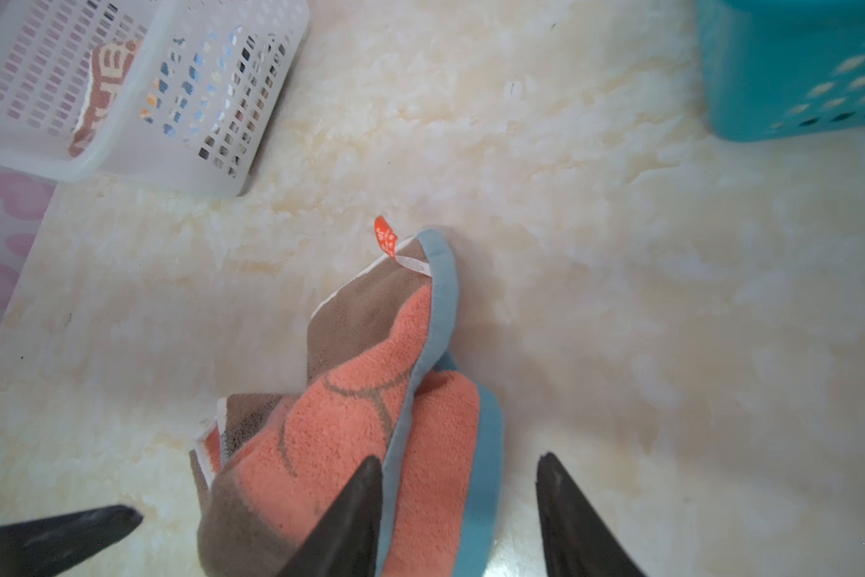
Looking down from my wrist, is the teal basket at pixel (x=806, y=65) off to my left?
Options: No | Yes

No

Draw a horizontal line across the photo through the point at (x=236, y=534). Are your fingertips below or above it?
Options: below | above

above

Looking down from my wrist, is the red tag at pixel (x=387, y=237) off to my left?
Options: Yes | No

Yes

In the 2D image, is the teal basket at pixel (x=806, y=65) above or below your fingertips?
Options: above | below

above

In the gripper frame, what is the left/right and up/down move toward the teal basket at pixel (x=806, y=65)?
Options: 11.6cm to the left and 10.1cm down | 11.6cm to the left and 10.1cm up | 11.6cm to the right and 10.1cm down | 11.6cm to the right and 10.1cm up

11.6cm to the right and 10.1cm up

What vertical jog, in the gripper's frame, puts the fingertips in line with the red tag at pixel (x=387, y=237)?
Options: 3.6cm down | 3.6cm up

3.6cm up

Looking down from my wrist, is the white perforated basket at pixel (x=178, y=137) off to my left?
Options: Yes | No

Yes

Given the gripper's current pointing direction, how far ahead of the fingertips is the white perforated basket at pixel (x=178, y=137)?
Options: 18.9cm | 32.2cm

18.9cm

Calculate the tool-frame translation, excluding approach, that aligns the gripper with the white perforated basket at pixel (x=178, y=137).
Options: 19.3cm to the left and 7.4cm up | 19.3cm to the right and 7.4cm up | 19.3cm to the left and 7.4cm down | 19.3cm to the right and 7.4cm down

19.3cm to the left and 7.4cm up

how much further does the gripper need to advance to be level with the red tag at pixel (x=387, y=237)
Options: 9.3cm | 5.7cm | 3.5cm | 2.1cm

9.3cm

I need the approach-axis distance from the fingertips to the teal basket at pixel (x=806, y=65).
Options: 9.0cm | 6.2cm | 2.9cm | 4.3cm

6.2cm

